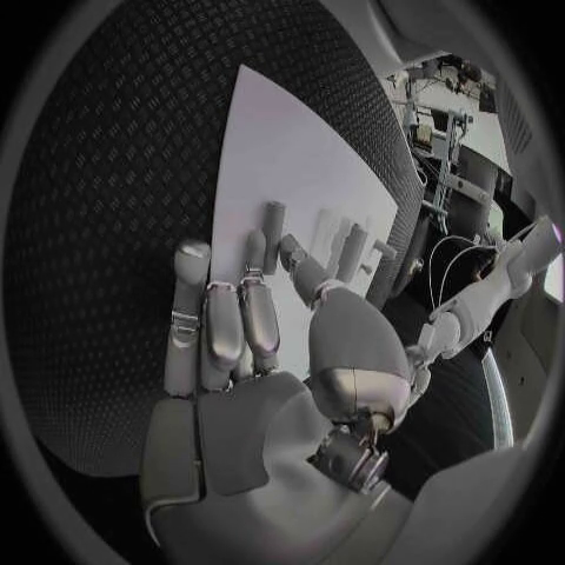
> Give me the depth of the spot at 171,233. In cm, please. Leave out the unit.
9.0
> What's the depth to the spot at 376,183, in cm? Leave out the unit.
20.5
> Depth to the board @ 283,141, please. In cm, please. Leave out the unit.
10.7
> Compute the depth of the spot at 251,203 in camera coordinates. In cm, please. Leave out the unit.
11.4
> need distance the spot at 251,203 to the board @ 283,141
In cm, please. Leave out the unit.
4.8
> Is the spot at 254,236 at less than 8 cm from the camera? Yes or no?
No
